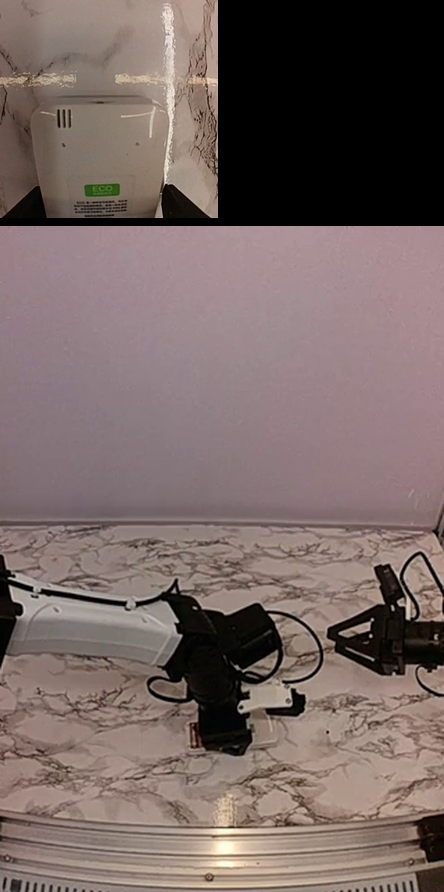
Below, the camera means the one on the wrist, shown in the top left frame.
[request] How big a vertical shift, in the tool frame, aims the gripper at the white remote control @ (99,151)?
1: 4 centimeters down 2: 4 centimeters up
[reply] 2
